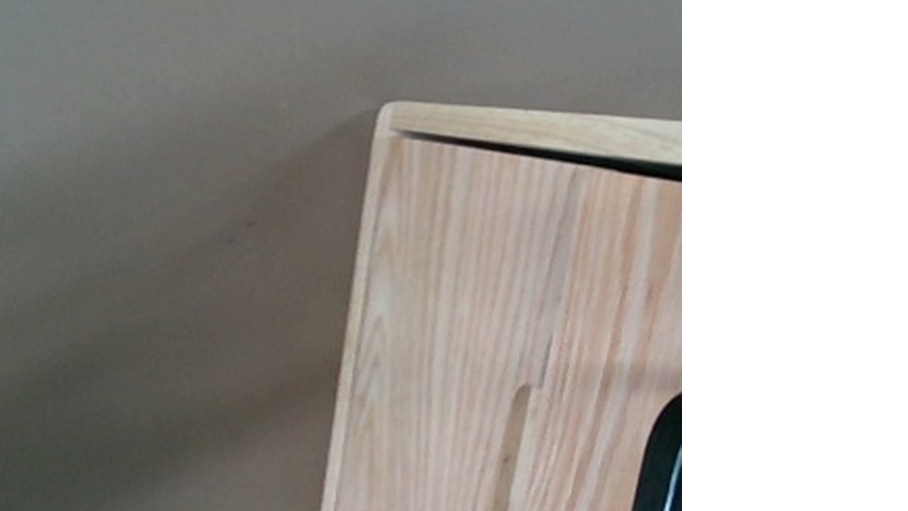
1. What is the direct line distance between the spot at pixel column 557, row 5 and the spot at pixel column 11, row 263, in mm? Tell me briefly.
They're about 343 mm apart.
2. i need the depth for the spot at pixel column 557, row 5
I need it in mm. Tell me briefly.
498 mm or so.
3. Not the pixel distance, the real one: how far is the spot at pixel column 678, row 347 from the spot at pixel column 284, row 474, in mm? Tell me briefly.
Around 265 mm, point to point.
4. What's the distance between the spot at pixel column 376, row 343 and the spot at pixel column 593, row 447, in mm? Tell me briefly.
Straight line: 164 mm.
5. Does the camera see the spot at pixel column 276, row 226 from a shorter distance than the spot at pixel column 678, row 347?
No
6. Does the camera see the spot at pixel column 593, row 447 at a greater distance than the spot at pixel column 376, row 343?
No
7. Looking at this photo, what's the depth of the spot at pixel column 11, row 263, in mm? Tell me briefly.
It's 371 mm away.
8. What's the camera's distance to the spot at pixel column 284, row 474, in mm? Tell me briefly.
About 462 mm from the camera.
